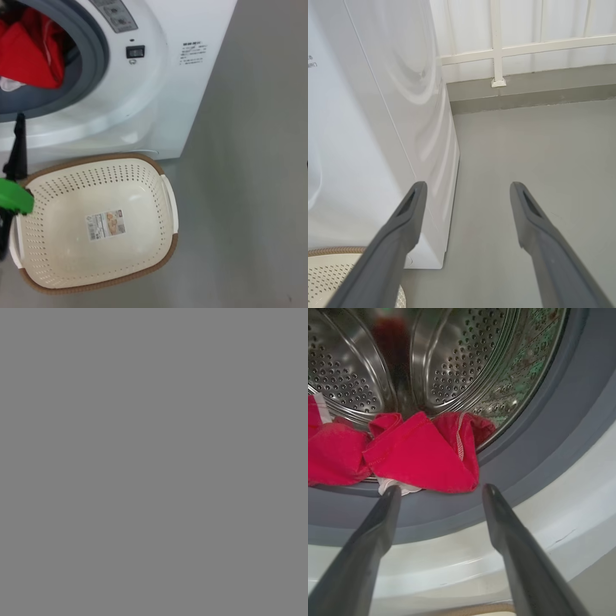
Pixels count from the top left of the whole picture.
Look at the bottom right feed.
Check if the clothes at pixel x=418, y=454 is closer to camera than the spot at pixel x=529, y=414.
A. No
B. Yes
A. No
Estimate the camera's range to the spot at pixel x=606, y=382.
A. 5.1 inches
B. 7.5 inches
A. 5.1 inches
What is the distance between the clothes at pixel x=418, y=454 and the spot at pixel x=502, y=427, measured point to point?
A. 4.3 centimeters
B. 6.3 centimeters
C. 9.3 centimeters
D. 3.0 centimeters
C. 9.3 centimeters
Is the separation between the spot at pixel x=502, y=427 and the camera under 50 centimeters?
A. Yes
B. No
A. Yes
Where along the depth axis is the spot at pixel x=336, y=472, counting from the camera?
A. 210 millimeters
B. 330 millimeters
A. 210 millimeters
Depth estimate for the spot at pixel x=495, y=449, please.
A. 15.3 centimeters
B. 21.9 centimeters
B. 21.9 centimeters
